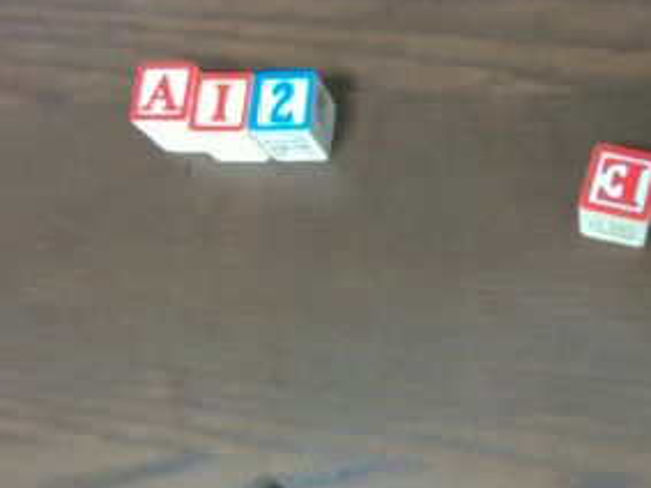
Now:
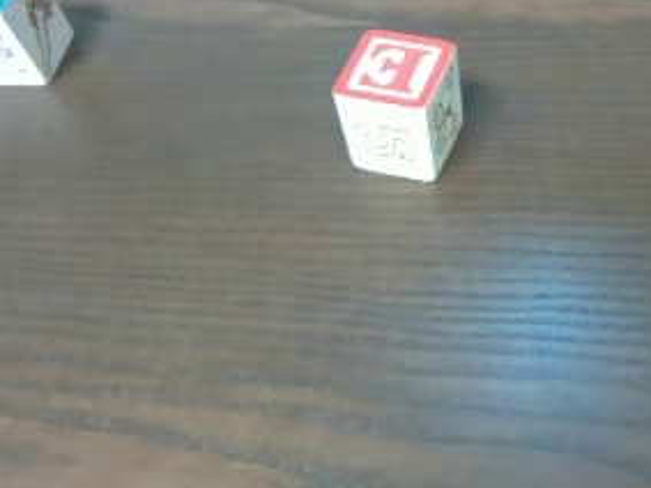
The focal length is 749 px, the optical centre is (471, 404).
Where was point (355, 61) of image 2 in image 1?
[591, 175]
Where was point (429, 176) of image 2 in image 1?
[639, 243]
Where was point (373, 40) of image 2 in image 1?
[602, 154]
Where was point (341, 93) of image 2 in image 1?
[584, 205]
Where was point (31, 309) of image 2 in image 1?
[372, 359]
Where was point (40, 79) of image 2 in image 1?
[323, 156]
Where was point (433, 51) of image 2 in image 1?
[649, 166]
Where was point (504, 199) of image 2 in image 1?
out of view
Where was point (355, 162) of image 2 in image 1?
[582, 232]
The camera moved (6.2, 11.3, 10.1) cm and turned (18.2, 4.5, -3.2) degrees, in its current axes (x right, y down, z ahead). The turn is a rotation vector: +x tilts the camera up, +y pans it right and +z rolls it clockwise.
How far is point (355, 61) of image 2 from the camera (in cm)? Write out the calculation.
Match in image 1: (591, 175)
Lens distortion: small
Corrected for the turn = (591, 175) rotated by (-18.2, -4.5, 3.2) degrees = (533, 426)
Parallax in y = 426 − 61 = 365 px
Pixels from centre = 426 − 404 = 22 px
Depth = (focal length × move down − pixels from centre × move ahead) / parallax = (749 × 11.3 − 22 × 10.1) / 365 = (8463.7 − 222.2) / 365 = 8241.5 / 365 = 22.6 cm
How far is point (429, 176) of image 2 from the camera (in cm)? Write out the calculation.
Match in image 1: (639, 243)
Lens distortion: small
Corrected for the turn = (639, 243) rotated by (-18.2, -4.5, 3.2) degrees = (578, 492)
Parallax in y = 492 − 176 = 316 px
Pixels from centre = 492 − 404 = 88 px
Depth = (focal length × move down − pixels from centre × move ahead) / parallax = (749 × 11.3 − 88 × 10.1) / 316 = (8463.7 − 888.8) / 316 = 7574.9 / 316 = 24.0 cm
